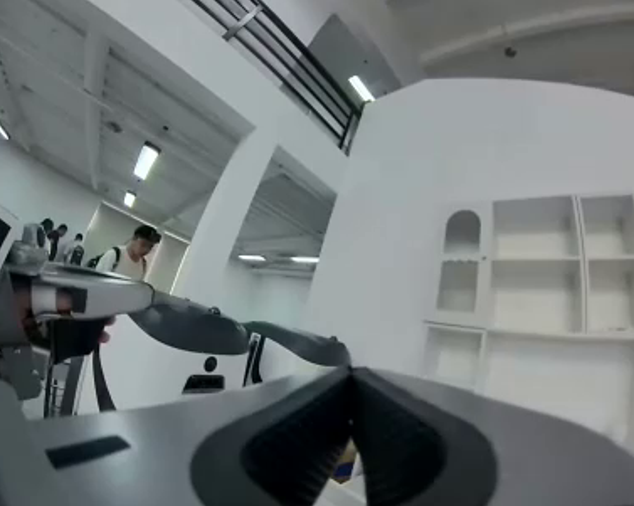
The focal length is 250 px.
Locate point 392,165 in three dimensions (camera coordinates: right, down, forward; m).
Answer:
(0.639, -0.755, 2.034)

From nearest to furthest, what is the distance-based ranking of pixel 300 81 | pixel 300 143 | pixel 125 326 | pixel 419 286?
pixel 125 326 < pixel 419 286 < pixel 300 143 < pixel 300 81

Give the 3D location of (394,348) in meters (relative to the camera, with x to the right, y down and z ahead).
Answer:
(0.451, 0.581, 1.425)

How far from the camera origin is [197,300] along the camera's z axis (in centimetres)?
153.1

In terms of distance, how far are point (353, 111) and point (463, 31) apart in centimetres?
318.7

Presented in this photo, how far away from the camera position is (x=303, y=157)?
2.11m

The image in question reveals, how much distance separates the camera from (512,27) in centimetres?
265.3

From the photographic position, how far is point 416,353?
1.31 meters

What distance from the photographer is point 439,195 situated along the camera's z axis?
159.5 cm

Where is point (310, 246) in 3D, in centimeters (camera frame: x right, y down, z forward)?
(-12.7, -12.2, 468.3)

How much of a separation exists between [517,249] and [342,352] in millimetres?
1111

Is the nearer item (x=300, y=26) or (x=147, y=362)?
(x=147, y=362)

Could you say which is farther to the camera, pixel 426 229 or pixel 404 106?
pixel 404 106

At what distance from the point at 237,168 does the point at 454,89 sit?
2.05 metres

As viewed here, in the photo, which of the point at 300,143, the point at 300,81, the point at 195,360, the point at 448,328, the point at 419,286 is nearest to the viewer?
the point at 195,360

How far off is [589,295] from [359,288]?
1.37m

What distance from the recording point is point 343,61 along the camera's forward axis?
143.09 inches

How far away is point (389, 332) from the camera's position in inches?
58.59

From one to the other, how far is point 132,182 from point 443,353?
507.0 centimetres

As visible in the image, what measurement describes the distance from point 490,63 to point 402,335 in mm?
5215

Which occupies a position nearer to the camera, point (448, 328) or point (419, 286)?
point (448, 328)

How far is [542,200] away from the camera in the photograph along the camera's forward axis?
91.8cm

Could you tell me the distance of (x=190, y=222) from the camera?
5.41 m
